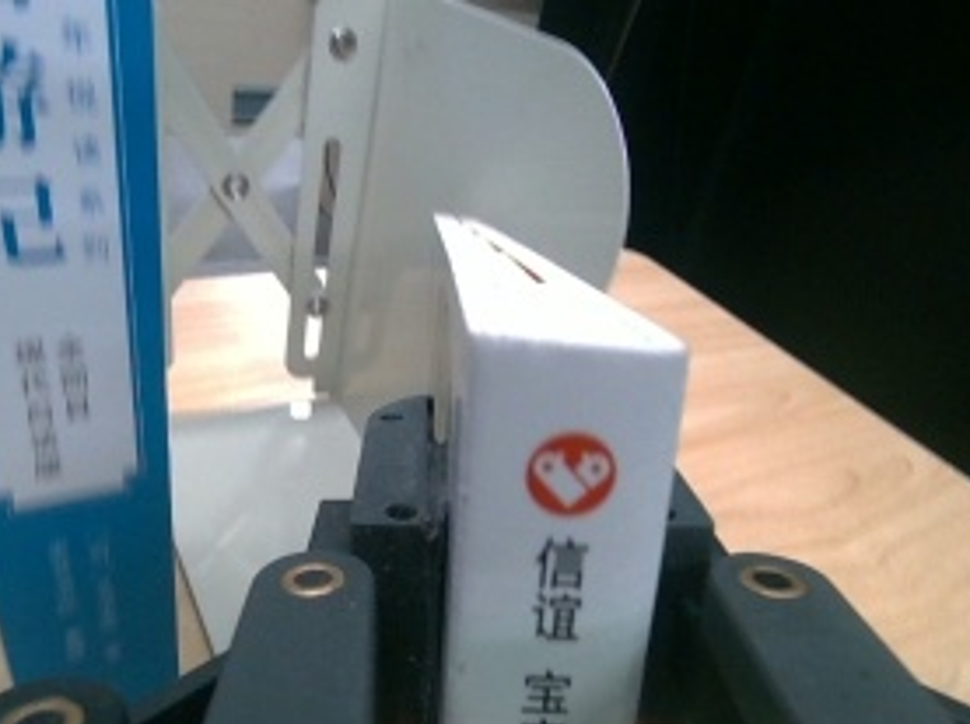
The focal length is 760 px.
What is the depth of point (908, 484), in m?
0.370
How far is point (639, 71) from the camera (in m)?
1.286
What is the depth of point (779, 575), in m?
0.076
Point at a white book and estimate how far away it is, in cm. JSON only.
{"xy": [562, 403], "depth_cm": 6.6}
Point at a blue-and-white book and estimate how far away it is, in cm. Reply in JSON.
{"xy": [26, 264], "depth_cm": 8.7}
